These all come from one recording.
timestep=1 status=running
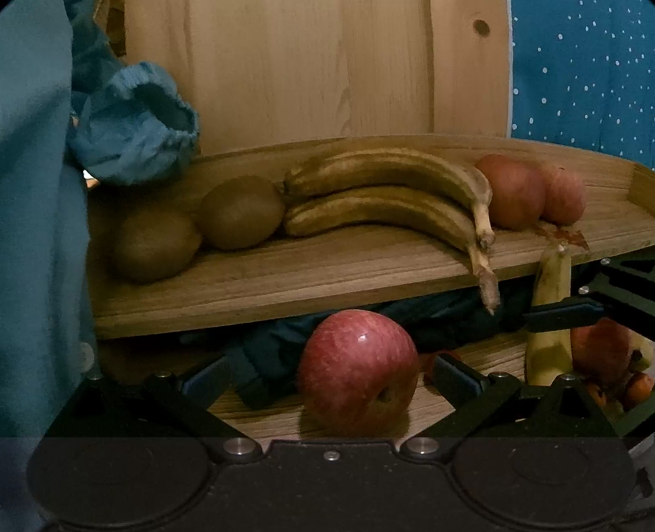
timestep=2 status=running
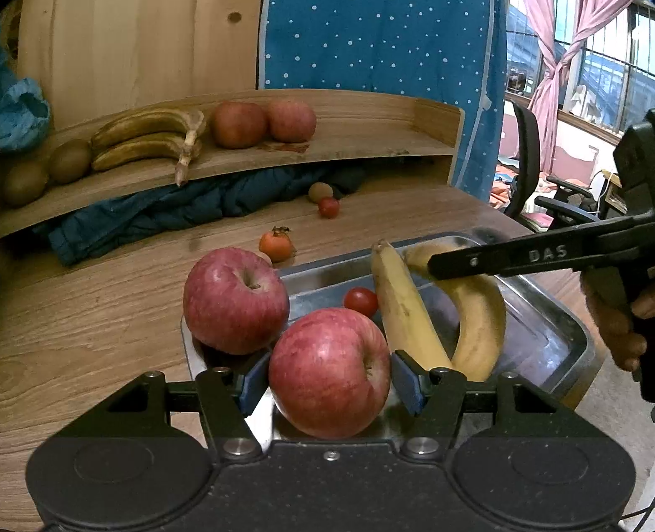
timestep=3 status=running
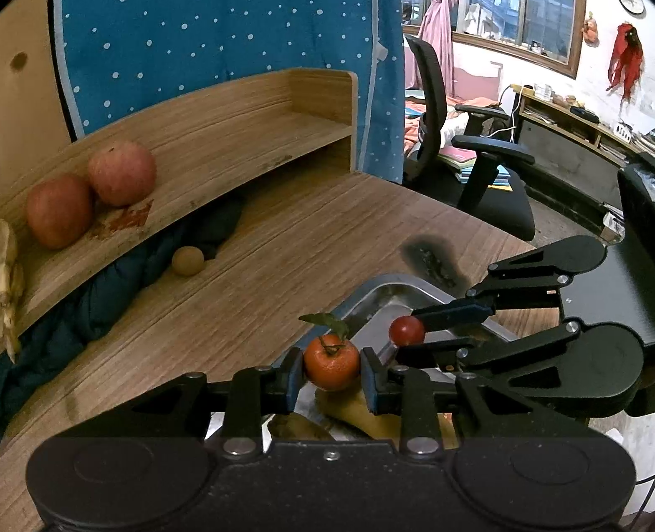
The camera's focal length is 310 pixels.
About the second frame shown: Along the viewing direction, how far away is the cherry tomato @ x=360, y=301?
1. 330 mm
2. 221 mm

2

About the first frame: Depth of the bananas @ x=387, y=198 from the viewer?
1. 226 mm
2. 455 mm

1

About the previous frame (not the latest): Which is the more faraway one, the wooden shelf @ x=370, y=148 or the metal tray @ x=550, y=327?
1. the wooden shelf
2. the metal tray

1

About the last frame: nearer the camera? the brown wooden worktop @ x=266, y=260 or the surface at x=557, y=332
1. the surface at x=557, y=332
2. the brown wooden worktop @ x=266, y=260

1

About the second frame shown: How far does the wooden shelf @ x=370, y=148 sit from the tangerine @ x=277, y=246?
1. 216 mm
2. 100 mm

1

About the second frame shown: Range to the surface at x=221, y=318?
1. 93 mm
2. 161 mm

2

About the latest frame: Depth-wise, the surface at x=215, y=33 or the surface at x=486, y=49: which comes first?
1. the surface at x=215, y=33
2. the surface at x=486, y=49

1

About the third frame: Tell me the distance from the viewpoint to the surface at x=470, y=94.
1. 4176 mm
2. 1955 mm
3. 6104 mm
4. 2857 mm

2

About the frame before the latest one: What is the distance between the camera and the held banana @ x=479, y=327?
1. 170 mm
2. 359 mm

1

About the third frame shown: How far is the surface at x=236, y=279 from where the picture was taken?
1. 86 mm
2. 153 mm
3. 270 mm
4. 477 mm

3

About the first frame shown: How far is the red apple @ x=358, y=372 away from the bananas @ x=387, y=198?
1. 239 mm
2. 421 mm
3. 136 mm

3

